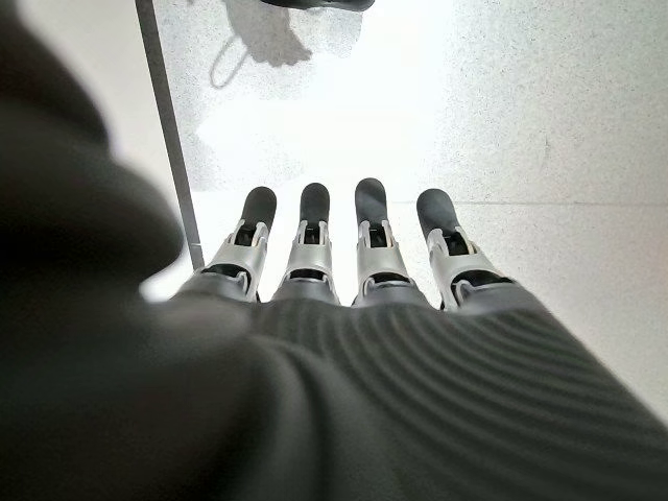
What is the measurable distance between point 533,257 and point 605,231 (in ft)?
0.349

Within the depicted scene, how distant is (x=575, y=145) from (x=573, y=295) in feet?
0.842

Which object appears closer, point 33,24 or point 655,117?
point 33,24

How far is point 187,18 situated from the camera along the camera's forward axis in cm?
37.5

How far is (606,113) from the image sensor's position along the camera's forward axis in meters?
0.403

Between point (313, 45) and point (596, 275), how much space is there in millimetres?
564

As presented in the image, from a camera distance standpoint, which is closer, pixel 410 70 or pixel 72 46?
pixel 72 46

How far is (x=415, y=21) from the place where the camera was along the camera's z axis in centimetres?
37.2

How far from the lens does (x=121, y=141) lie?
31.8cm

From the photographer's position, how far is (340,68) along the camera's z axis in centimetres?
39.9

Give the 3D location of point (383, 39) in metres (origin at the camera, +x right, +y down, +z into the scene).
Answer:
(0.094, -0.262, 0.382)

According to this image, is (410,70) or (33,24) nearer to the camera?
(33,24)

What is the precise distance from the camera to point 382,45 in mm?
385

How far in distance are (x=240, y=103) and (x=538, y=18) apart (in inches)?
14.87

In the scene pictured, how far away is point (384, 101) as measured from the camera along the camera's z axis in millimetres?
414

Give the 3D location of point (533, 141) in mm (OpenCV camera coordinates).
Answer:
(311, -152, 426)

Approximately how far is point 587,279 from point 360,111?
0.464 meters

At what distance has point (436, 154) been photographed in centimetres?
44.0

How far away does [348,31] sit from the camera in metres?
0.380

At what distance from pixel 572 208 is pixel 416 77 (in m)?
0.306

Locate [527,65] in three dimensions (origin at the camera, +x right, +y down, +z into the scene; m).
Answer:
(0.275, -0.234, 0.386)
